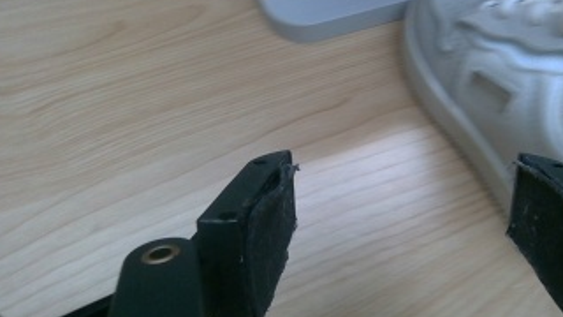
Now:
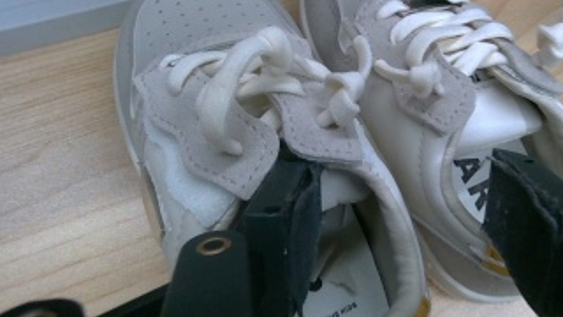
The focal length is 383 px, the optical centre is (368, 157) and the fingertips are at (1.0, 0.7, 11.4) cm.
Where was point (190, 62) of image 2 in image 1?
[509, 0]
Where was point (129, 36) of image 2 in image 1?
[428, 9]
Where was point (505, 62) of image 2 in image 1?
out of view
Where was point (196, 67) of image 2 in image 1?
[515, 1]
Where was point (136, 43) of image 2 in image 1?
[440, 9]
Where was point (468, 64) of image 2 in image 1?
out of view
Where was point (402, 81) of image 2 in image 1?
out of view
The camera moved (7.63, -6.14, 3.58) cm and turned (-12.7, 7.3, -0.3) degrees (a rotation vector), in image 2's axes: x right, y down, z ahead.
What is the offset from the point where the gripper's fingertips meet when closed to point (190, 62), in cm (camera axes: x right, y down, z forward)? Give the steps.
Same point in image 1: (509, 0)
Lens distortion: small
Without the rotation = (509, 0) rotated by (12.7, -7.3, 0.3) degrees = (471, -101)
Shift in x = 471 − 190 = 281 px
Pixels from centre = 471 − 368 = 103 px
Depth = (focal length × move right − pixels from centre × move ahead) / shift = (383 × 7.63 − 103 × 3.58) / 281 = (2922.29 − 368.74) / 281 = 2553.55 / 281 = 9.1 cm
Right of the camera = (x − centre x) × depth / focal length = (190 − 368) × 9.1 / 383 = -4.2 cm
Down from the camera = (y − centre y) × depth / focal length = (62 − 157) × 9.1 / 383 = -2.3 cm
Offset = (right, down, depth) − fingertips = (-4.2, -2.3, 9.1) − (1.0, 0.7, 11.4) = (-5.2, -3.0, -2.3) cm
Between the fingers? no
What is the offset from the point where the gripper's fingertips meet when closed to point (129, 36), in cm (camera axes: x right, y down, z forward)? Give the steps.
Same point in image 1: (428, 9)
Lens distortion: small
Without the rotation = (428, 9) rotated by (12.7, -7.3, 0.3) degrees = (384, -97)
Shift in x = 384 − 129 = 255 px
Pixels from centre = 384 − 368 = 16 px
Depth = (focal length × move right − pixels from centre × move ahead) / shift = (383 × 7.63 − 16 × 3.58) / 255 = (2922.29 − 57.28) / 255 = 2865.01 / 255 = 11.2 cm
Right of the camera = (x − centre x) × depth / focal length = (129 − 368) × 11.2 / 383 = -7.0 cm
Down from the camera = (y − centre y) × depth / focal length = (36 − 157) × 11.2 / 383 = -3.5 cm
Offset = (right, down, depth) − fingertips = (-7.0, -3.5, 11.2) − (1.0, 0.7, 11.4) = (-8.0, -4.2, -0.2) cm
Between the fingers? no
